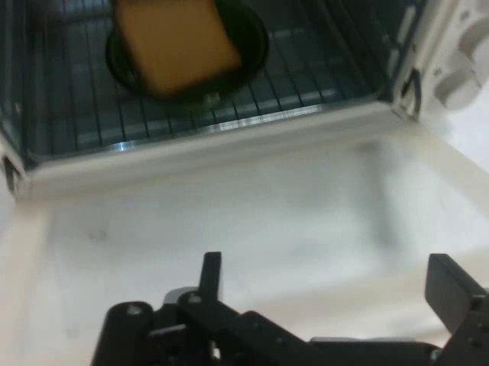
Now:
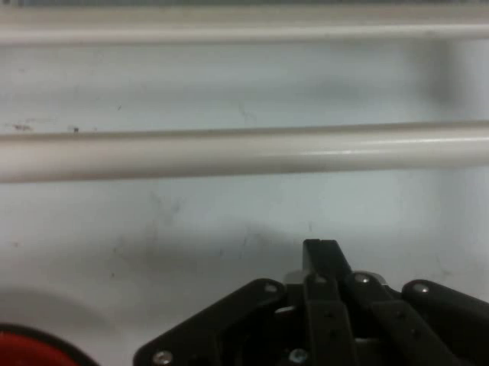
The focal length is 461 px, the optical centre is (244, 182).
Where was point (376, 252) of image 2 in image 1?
out of view
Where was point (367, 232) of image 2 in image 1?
out of view
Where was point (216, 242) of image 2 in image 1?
out of view
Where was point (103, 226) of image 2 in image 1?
out of view
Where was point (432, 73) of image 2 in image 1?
[375, 222]
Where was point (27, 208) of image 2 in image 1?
out of view
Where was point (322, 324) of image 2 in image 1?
on the gripper
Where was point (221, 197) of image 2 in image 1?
out of view
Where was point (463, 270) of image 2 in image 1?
out of view
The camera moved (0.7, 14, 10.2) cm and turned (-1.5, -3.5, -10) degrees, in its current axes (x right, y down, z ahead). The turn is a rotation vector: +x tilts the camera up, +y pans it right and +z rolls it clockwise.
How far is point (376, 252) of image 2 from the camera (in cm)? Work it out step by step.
Match in image 1: out of view, so can't triangulate
Depth by eye ~ 28.9 cm
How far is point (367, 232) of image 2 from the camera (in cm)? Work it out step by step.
Match in image 1: out of view, so can't triangulate
Depth by eye ~ 29.6 cm
